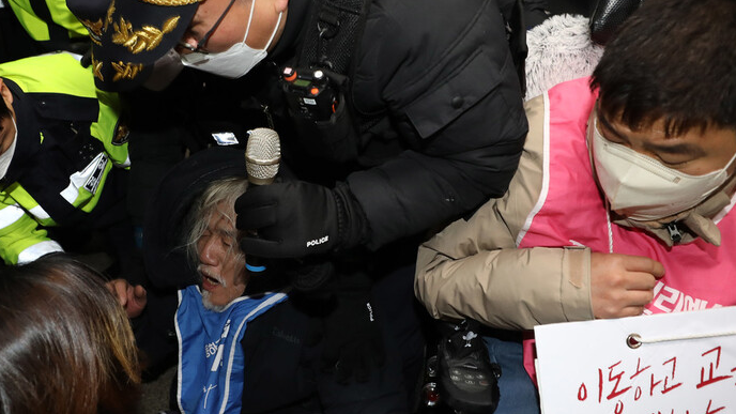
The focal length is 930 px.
How wide is the black glove located at (299, 219) from the gripper's point of view (meters)? 0.10 m.
Estimate the distance between the camera and the black glove located at (299, 219). Report lengths in meters. 1.17 m.
